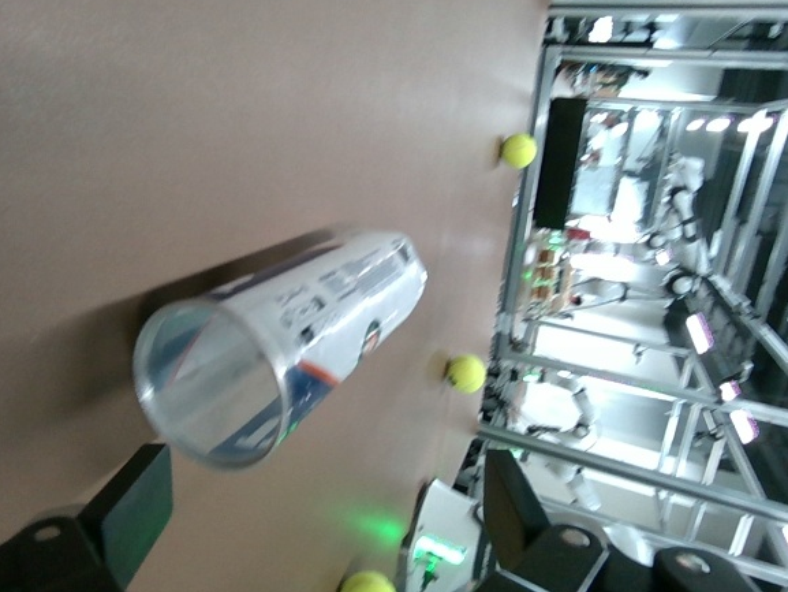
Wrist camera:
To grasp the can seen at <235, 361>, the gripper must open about 64 mm.
